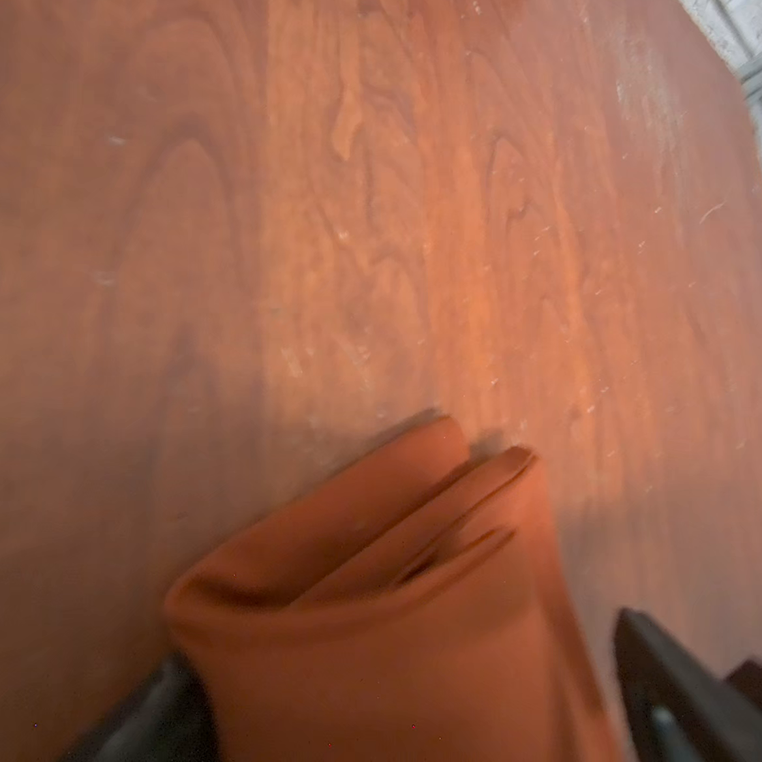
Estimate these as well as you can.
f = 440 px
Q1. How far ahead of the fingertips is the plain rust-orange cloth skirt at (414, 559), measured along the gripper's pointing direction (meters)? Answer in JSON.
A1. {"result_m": 0.019}

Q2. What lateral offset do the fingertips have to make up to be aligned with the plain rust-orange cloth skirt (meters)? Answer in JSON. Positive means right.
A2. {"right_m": -0.004}

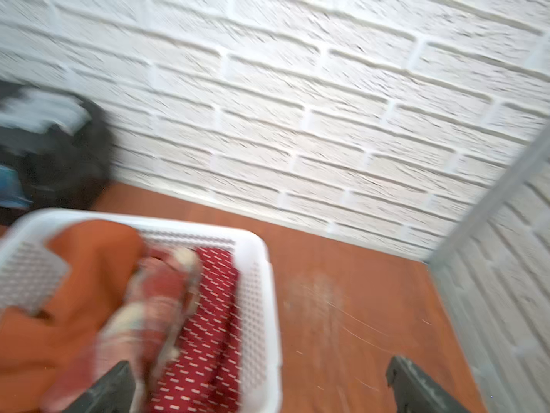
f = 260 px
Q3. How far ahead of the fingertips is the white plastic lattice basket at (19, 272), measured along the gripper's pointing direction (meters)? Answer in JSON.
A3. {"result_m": 0.219}

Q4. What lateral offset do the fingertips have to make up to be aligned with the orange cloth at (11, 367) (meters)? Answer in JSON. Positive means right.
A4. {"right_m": -0.298}

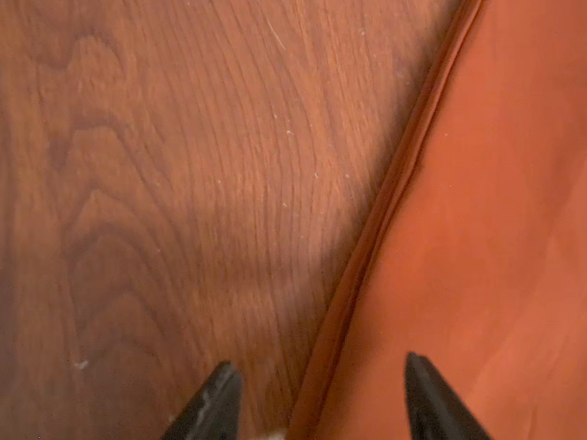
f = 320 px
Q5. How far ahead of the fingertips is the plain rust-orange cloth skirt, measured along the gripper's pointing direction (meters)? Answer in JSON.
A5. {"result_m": 0.057}

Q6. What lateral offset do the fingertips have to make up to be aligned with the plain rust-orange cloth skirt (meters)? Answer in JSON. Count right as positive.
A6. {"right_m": 0.100}

